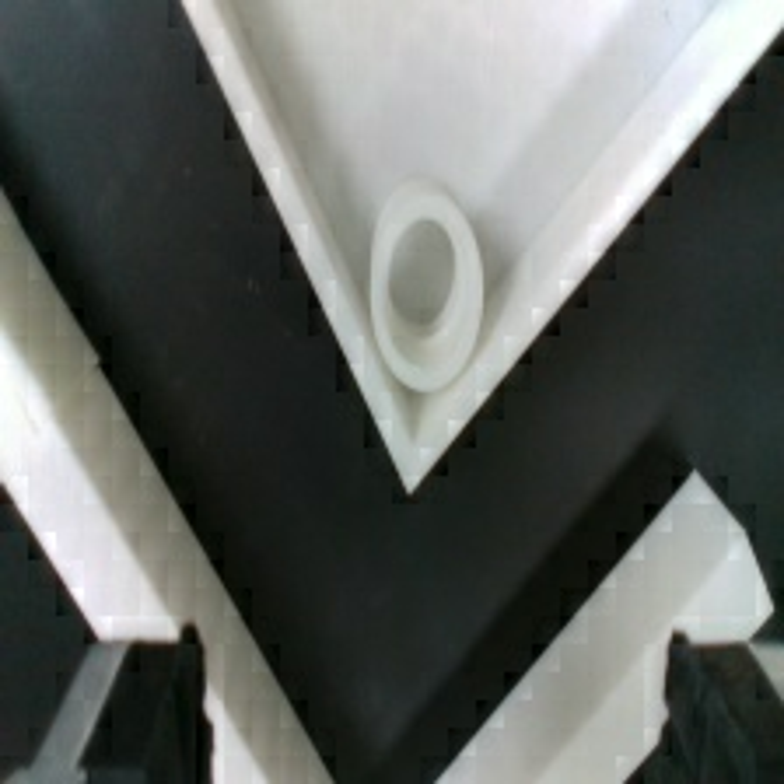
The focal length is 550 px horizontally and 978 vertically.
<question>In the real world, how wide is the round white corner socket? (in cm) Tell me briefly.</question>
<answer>Close to 3.1 cm.</answer>
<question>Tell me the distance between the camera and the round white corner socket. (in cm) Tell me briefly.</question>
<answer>Roughly 16.5 cm from the viewpoint.</answer>
